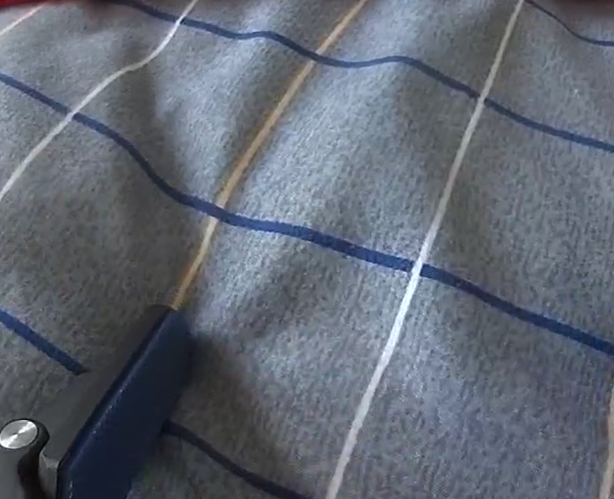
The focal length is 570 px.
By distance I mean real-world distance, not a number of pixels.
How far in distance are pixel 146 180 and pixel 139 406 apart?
56 mm

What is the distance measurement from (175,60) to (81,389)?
0.322 feet

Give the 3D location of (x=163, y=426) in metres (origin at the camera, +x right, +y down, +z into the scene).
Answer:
(-0.026, 0.032, 0.097)

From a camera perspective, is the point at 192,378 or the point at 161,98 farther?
the point at 161,98

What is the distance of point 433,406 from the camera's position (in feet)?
0.328

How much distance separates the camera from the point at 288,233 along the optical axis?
0.118 m

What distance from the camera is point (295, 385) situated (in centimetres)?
10.3

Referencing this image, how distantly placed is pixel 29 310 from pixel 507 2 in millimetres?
153

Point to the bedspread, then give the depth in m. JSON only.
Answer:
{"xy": [323, 194], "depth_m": 0.122}

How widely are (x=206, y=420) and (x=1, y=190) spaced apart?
0.069m

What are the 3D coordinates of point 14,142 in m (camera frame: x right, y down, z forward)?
(-0.073, -0.023, 0.125)

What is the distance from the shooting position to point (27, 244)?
111 mm

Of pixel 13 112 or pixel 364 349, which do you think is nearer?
pixel 364 349

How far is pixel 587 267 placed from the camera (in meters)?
0.111

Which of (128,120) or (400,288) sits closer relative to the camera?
(400,288)

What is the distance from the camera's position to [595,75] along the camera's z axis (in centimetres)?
14.1

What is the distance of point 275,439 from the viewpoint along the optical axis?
0.098 m

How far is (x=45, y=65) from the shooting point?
141 mm
